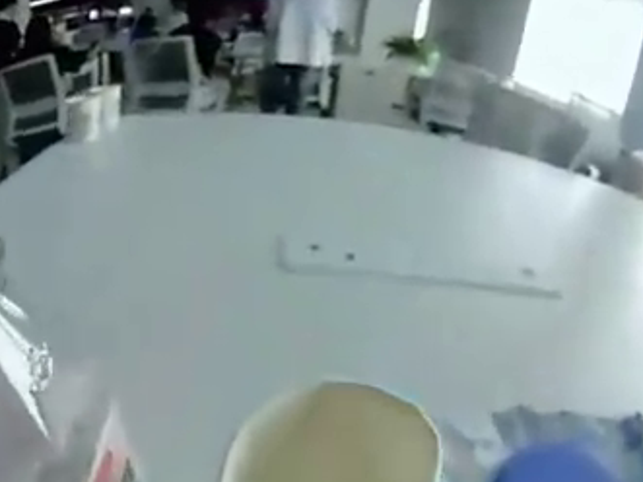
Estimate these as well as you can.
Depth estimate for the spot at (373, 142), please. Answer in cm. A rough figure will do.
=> about 76 centimetres
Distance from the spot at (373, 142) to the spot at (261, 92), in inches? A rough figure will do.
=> about 85 inches
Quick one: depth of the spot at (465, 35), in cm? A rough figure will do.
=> about 452 centimetres
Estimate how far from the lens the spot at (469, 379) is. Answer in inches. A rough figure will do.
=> about 10 inches
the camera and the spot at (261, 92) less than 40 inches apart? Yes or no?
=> no
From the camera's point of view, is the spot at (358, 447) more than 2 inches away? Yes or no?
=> yes
